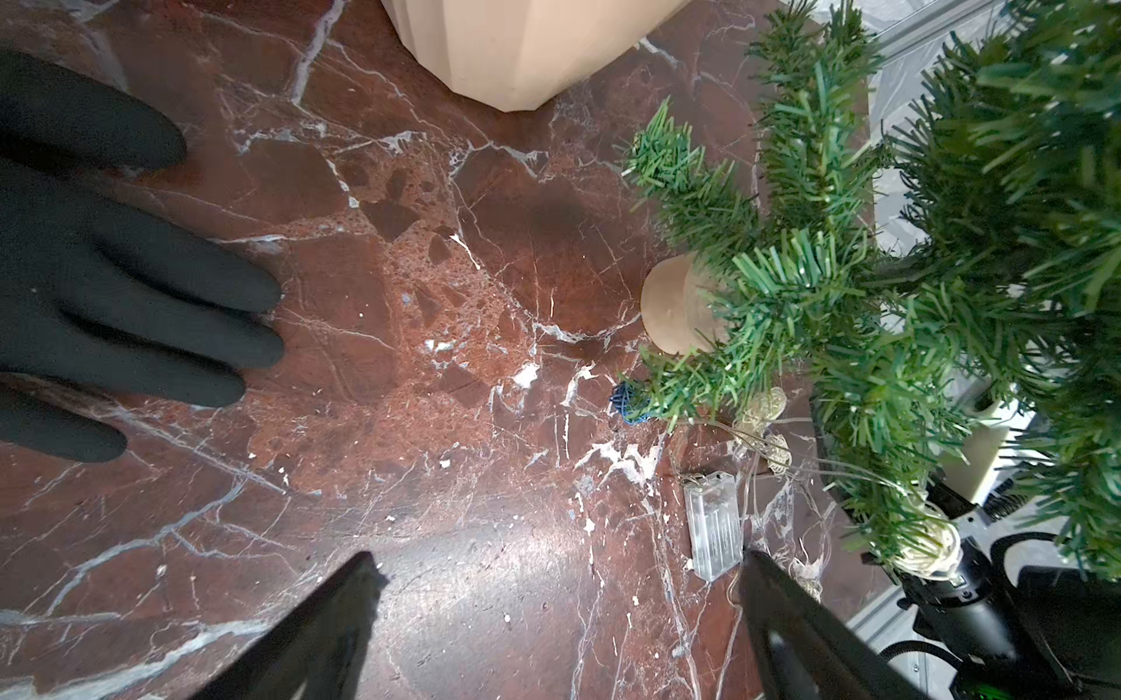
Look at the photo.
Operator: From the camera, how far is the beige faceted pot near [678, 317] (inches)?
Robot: The beige faceted pot near [678, 317] sits about 12.0 in away.
